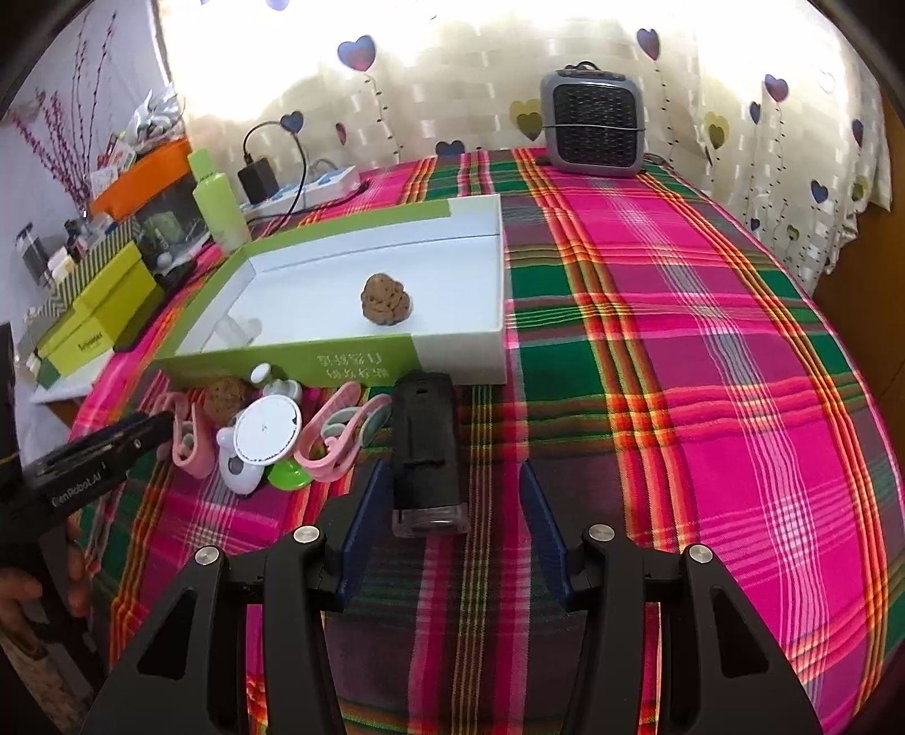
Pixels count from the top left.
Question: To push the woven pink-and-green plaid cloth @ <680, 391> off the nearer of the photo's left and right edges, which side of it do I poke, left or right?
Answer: Left.

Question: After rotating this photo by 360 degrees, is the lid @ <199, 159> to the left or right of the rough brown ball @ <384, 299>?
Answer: Left.

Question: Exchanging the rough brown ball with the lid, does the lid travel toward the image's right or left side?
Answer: Right.

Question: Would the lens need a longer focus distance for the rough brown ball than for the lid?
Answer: No.

